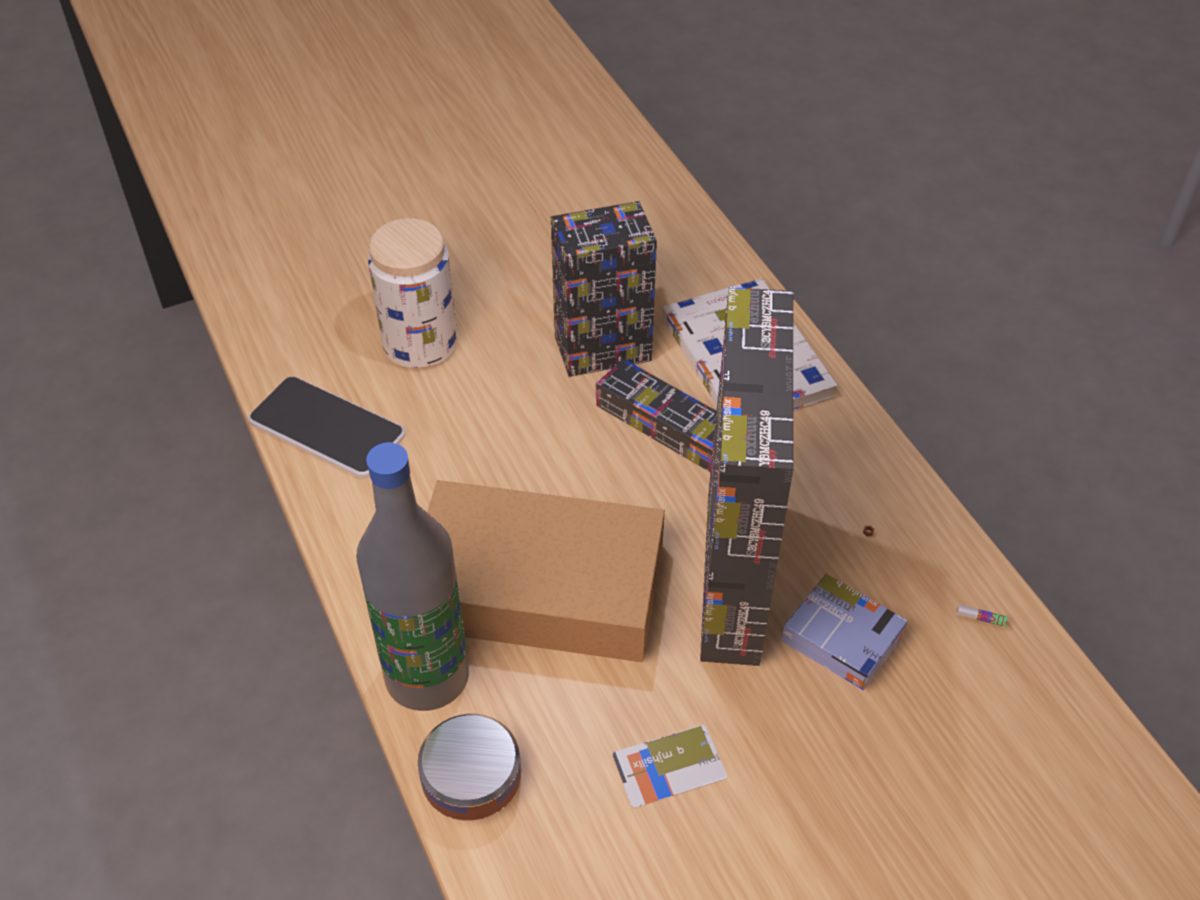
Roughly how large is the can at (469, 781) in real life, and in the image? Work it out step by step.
True span ~ 8.7 cm
Edge pixels: (469, 714), (469, 820)
Span in the image = 820 - 714 = 106 px
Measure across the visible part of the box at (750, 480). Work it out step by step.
True span ~ 33.6 cm
Edge pixels: (732, 663), (769, 289)
Span in the image = sqrt((769 - 732)**2 + (663 - 289)**2) = 376 px
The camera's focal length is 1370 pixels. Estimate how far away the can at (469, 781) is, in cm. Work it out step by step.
Distance = focal length * true span / span in the image = 1370 * 8.7 / 106 = 112.4 cm
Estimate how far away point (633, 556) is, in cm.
124.3
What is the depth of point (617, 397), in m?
1.401
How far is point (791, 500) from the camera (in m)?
1.357
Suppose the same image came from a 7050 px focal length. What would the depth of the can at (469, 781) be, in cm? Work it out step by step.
Distance = focal length * true span / span in the image = 7050 * 8.7 / 106 = 578.6 cm
